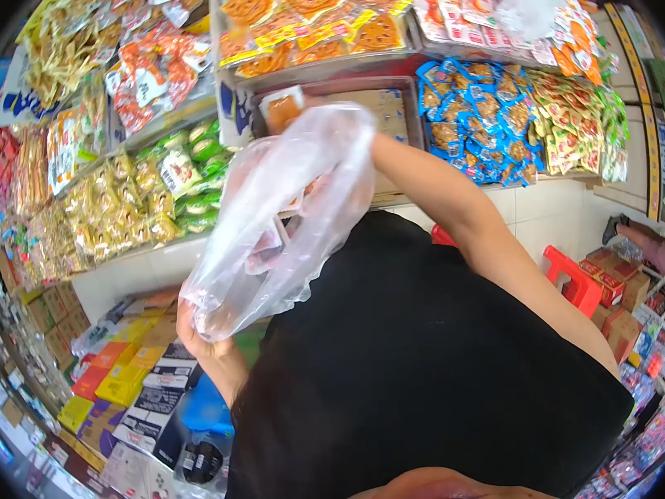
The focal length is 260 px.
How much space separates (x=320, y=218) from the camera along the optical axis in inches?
10.03

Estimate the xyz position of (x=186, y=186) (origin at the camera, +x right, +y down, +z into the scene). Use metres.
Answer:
(-0.296, -0.129, 0.447)

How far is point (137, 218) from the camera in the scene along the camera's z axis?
0.46 m

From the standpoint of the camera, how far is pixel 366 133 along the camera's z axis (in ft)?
0.81

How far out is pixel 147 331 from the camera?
107.9cm

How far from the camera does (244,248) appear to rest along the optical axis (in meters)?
0.21

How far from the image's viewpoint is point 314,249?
0.25m

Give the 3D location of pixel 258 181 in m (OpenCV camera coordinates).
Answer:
(-0.069, -0.063, 0.224)

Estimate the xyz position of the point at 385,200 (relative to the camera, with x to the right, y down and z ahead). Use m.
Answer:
(0.102, -0.095, 0.482)

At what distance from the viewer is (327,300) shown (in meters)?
1.95

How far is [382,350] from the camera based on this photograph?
6.532 ft

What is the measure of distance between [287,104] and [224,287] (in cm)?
32.6

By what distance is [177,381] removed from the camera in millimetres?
668
